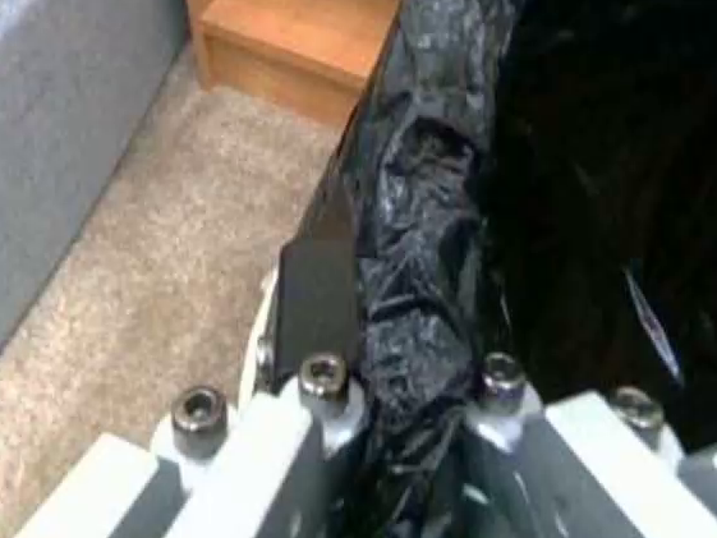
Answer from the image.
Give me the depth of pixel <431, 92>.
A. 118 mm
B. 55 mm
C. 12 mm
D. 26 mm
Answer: A.
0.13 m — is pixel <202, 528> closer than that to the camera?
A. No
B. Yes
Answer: B.
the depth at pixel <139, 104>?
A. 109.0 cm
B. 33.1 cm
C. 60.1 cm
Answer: C.
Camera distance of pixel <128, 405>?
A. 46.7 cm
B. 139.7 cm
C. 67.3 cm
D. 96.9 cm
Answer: A.
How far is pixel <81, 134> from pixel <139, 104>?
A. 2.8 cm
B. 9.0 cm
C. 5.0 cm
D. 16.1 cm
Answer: B.
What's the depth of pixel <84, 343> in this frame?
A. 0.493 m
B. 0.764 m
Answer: A.
